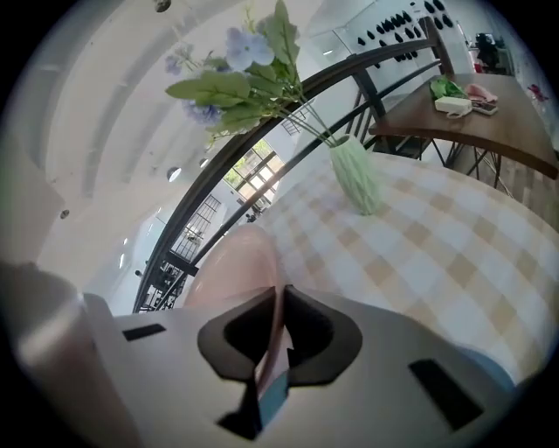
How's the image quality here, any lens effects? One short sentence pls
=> It's a bit soft, with strong fisheye distortion and dark corners.
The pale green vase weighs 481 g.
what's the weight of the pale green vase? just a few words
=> 481 g
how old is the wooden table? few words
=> Can't tell from a photo.
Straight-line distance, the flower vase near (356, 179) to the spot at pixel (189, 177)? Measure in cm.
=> About 808.1 cm.
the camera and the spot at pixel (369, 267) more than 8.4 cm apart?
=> yep
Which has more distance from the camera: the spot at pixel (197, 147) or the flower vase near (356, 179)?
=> The spot at pixel (197, 147), it's more distant.
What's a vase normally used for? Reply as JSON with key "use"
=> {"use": "holding flowers"}
